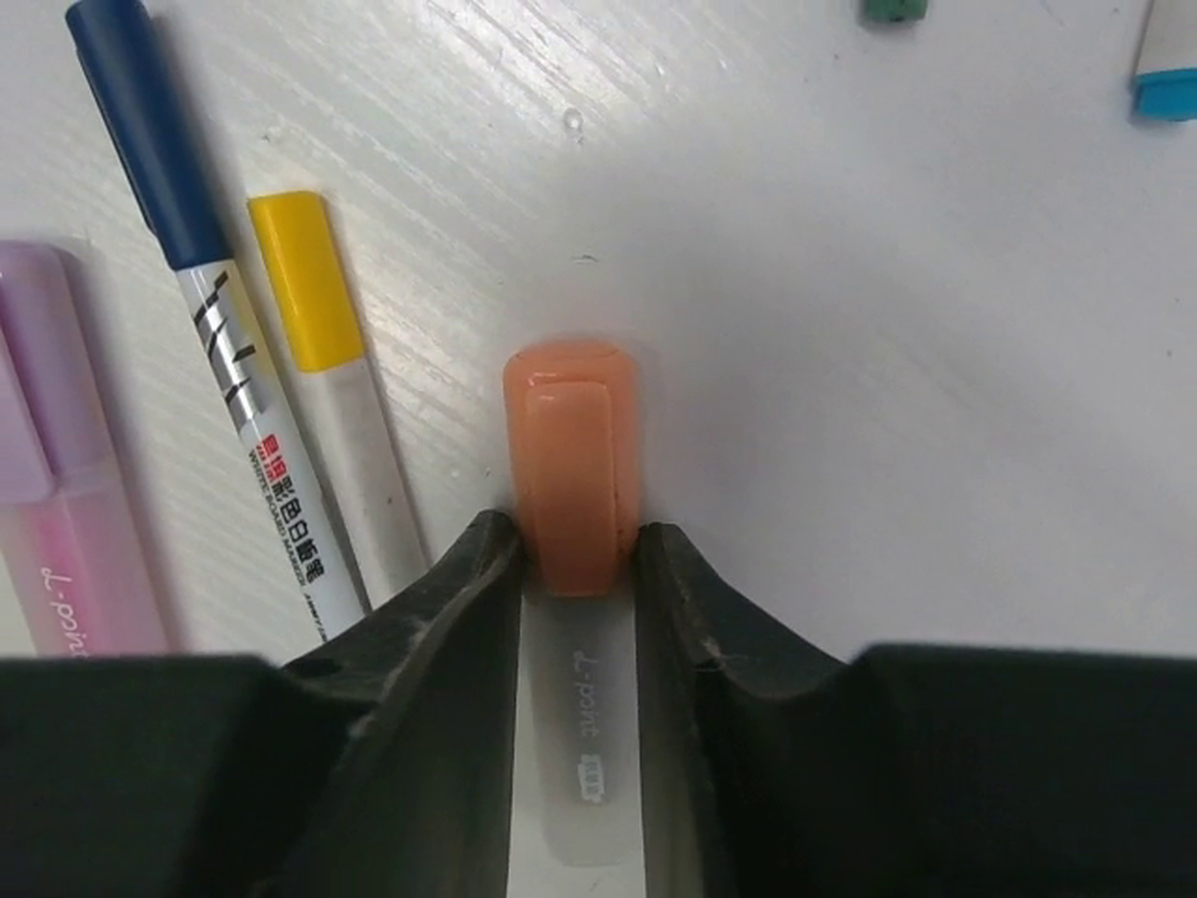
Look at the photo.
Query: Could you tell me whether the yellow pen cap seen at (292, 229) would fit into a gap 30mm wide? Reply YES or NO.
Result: YES
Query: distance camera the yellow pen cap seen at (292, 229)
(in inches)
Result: Approximately 4.9in.
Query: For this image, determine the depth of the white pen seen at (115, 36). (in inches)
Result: The white pen seen at (115, 36) sits about 4.5in away.
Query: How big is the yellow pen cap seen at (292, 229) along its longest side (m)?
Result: I make the yellow pen cap seen at (292, 229) about 0.030m.
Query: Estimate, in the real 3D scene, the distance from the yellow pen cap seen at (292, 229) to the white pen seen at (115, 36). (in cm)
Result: approx 3.8cm
